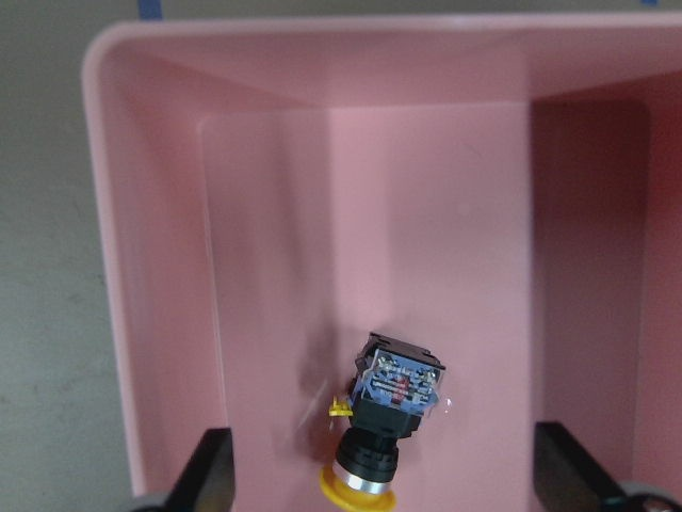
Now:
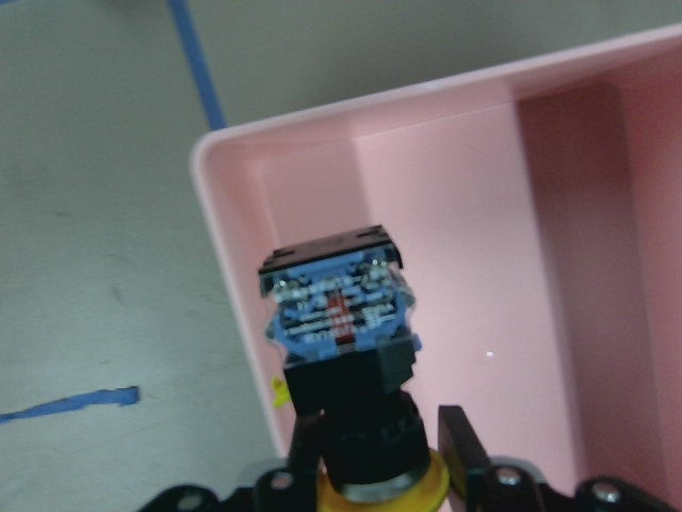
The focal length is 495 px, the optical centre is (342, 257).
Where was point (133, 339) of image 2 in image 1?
out of view
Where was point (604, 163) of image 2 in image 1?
[618, 197]
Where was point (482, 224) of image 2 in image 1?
[467, 244]
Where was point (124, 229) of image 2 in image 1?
[1, 170]
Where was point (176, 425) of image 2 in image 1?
[31, 442]
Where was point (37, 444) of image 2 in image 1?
out of view
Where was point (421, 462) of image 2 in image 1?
moved
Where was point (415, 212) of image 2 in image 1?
[389, 215]
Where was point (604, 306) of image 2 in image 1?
[591, 366]
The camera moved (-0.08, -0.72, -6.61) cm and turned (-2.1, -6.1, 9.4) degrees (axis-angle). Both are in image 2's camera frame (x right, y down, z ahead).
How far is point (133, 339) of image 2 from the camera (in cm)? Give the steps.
Match in image 1: out of view, so can't triangulate
Depth: about 31.4 cm
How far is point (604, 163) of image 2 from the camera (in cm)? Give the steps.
Match in image 1: (618, 197)
Lens distortion: small
Without the rotation = (618, 197) rotated by (2.1, 6.1, -9.4) degrees = (677, 122)
Parallax in x = 677 - 604 = 73 px
Pixels from centre = 677 - 342 = 335 px
Depth = (focal length * move right - pixels from centre * move ahead) / parallax = (495 * (-0.08) - 335 * (-6.61)) / 73 = (-39.6 - (-2214.35)) / 73 = 2174.75 / 73 = 29.8 cm
